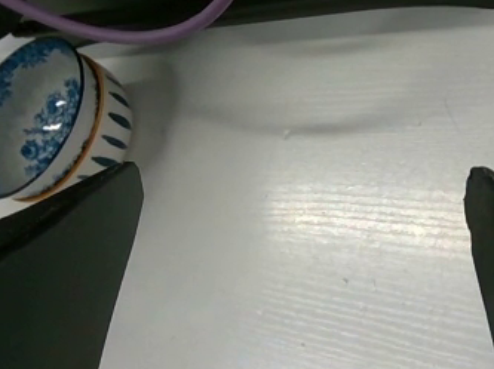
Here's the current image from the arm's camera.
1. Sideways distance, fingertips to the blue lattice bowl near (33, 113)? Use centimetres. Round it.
Roughly 22 centimetres left.
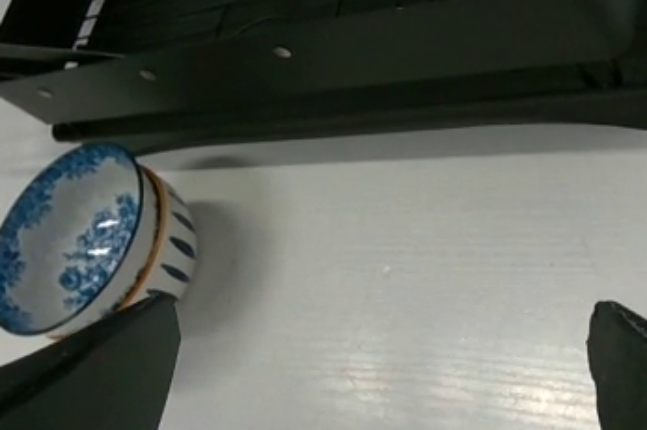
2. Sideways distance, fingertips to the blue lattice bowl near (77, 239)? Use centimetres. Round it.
Roughly 20 centimetres left.
